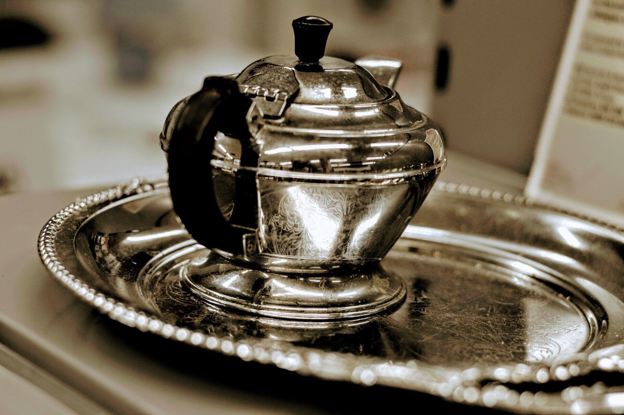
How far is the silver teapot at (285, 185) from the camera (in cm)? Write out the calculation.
Edges: (302, 16), (302, 318)
True span ~ 15.3 cm
Span in pixels = 318 - 16 = 302 px
Focal length ~ 1610 px
Distance = focal length * true span / span in pixels = 1610 * 15.3 / 302 = 81.6 cm
